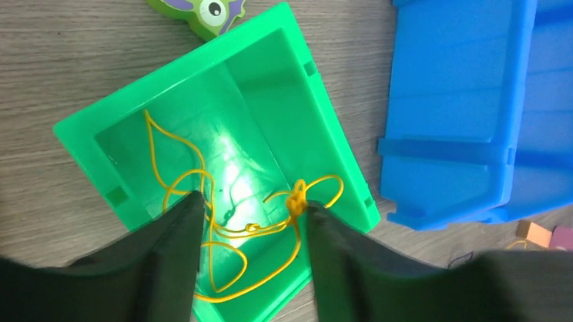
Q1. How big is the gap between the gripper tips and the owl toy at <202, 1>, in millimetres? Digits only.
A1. 133

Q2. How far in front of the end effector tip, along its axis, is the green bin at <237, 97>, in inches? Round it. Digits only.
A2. 4

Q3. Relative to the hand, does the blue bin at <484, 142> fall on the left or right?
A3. right

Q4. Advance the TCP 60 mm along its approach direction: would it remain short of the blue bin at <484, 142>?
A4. yep

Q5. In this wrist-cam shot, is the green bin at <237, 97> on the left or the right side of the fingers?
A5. left

